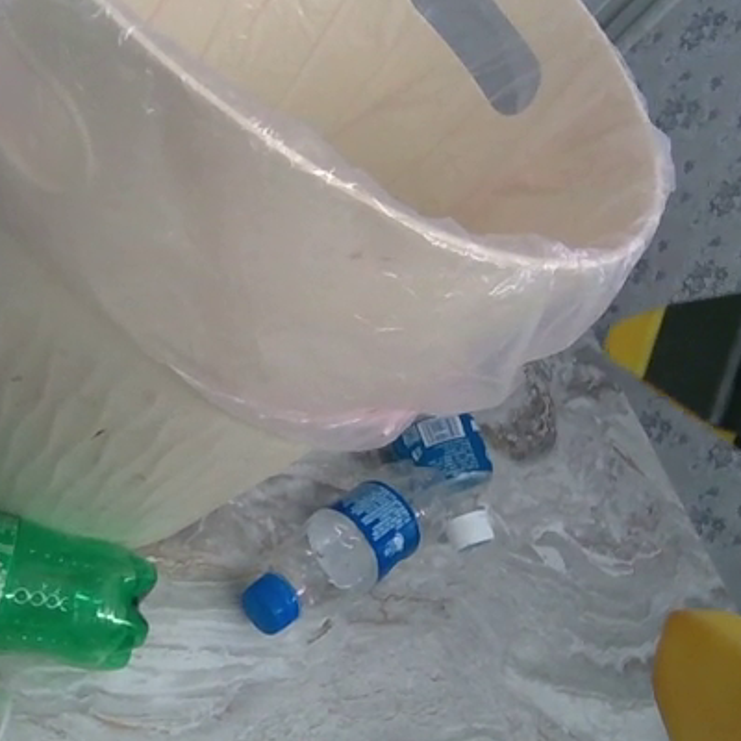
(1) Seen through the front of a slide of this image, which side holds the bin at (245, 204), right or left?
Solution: left
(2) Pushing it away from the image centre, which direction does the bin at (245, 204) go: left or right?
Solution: left
